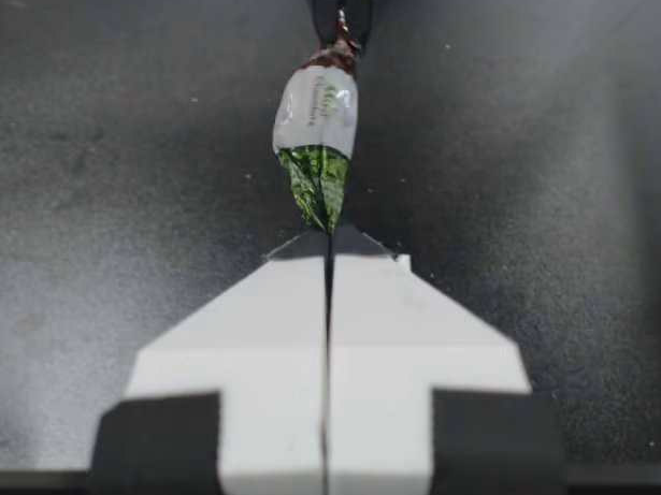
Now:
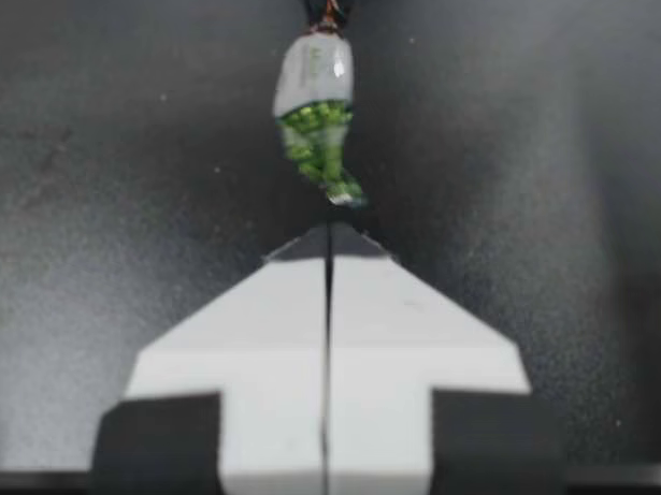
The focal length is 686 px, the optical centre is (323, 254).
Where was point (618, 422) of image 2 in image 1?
[651, 443]
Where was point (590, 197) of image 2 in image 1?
[628, 211]
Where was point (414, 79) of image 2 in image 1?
[449, 86]
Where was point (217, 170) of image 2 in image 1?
[248, 176]
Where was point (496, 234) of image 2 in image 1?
[530, 248]
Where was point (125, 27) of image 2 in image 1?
[156, 26]
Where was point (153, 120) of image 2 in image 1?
[184, 123]
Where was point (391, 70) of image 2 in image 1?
[426, 75]
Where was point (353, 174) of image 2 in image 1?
[386, 183]
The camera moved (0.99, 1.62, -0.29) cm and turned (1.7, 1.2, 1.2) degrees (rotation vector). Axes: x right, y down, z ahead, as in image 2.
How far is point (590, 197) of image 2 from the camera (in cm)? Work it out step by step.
In image 1: (628, 211)
Lens distortion: small
With the camera's turn undone = (628, 211) rotated by (-1.7, -1.2, -1.2) degrees = (610, 226)
Shift in y = 226 - 197 = 29 px
Pixels from centre = 226 - 254 = -28 px
Depth = (focal length * move down - pixels from centre * move ahead) / shift = (686 * 1.62 - (-28) * (-0.29)) / 29 = (1111.32 - 8.12) / 29 = 1103.2 / 29 = 38.0 cm
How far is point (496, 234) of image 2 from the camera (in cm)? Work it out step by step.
In image 1: (530, 248)
Lens distortion: small
With the camera's turn undone = (530, 248) rotated by (-1.7, -1.2, -1.2) degrees = (514, 264)
Shift in y = 264 - 234 = 30 px
Pixels from centre = 264 - 254 = 10 px
Depth = (focal length * move down - pixels from centre * move ahead) / shift = (686 * 1.62 - 10 * (-0.29)) / 30 = (1111.32 - (-2.9)) / 30 = 1114.22 / 30 = 37.1 cm
